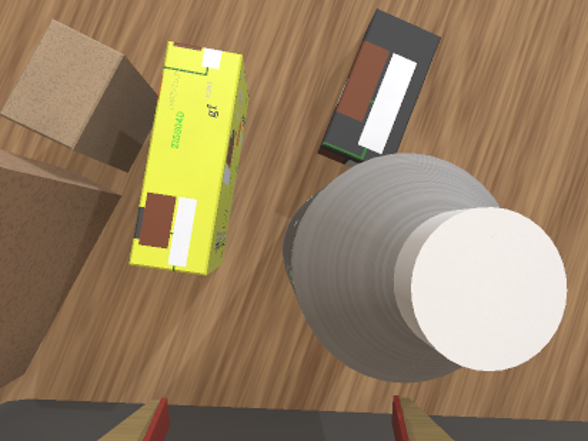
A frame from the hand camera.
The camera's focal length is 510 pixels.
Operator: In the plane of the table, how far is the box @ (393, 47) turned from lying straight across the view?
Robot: about 68°
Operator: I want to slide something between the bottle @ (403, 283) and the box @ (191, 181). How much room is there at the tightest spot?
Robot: about 3.0 cm
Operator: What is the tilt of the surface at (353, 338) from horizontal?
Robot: about 61°
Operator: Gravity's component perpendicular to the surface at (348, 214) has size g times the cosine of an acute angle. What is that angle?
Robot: about 61°
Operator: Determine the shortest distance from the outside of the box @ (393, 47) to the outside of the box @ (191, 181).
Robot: about 4.0 cm
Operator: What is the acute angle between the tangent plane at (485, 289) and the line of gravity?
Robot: about 90°
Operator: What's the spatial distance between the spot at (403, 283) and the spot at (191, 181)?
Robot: about 12.5 cm
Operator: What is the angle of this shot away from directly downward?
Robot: about 3°
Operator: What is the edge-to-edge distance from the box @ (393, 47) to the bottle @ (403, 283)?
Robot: about 0.9 cm
